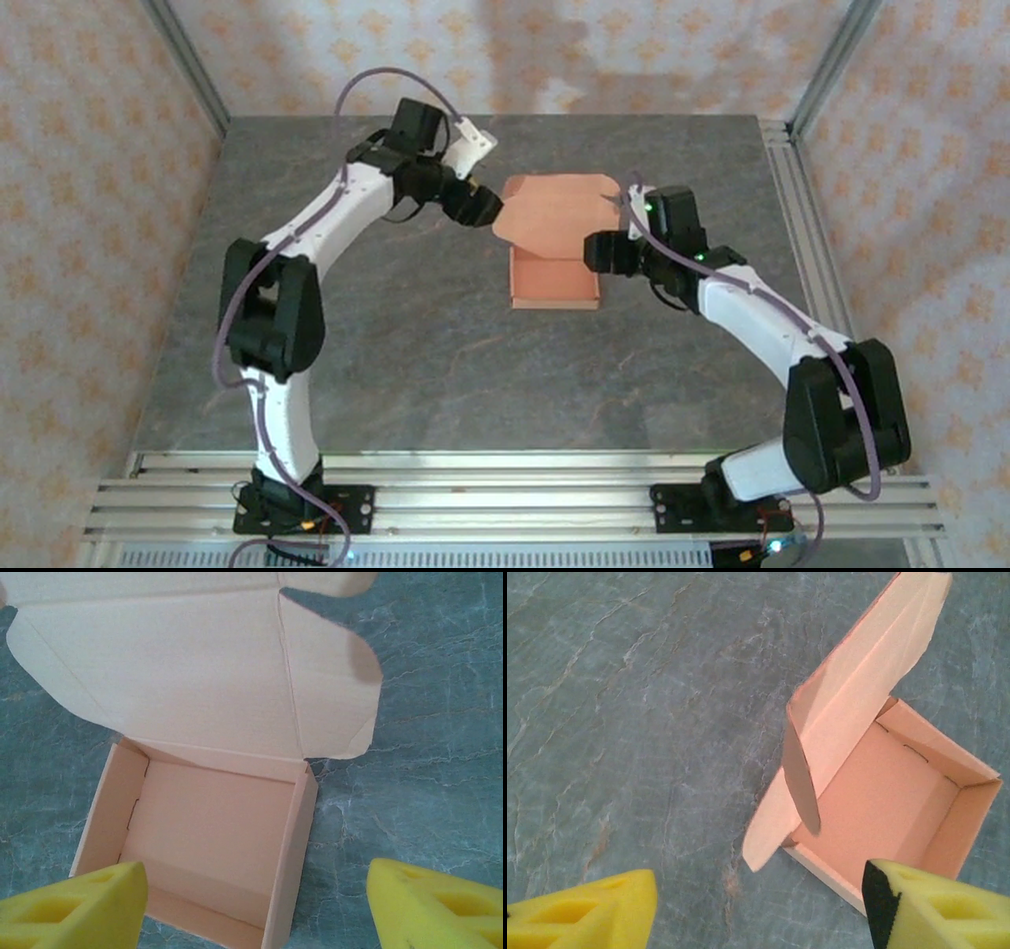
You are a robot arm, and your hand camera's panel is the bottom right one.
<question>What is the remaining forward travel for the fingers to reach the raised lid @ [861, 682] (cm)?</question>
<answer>7.9 cm</answer>
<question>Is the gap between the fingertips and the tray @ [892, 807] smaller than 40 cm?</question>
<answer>yes</answer>
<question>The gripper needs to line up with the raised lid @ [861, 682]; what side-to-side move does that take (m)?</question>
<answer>0.048 m to the right</answer>
